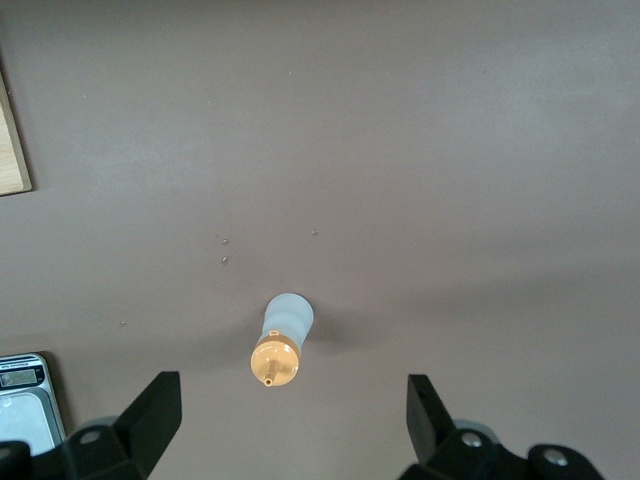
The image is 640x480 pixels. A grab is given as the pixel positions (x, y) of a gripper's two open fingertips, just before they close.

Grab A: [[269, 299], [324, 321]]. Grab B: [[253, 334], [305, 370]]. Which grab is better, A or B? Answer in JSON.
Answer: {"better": "B", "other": "misses"}

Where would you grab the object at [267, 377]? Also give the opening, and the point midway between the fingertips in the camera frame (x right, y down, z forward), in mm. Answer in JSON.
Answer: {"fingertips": [[247, 342], [309, 361]], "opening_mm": 74, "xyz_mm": [-50, 125, 438]}

